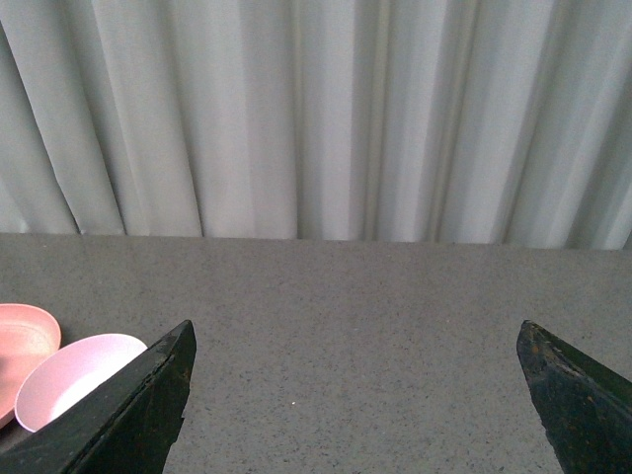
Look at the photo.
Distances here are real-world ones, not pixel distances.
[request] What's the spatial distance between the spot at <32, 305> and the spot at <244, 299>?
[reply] 304mm
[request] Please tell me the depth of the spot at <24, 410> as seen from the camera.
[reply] 367mm
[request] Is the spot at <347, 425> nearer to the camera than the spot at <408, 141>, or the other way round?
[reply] the spot at <347, 425>
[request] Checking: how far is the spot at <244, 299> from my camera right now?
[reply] 567mm
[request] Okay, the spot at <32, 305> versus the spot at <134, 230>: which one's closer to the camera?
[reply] the spot at <32, 305>
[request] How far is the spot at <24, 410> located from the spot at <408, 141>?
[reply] 601mm
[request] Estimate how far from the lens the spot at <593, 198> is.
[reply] 686mm
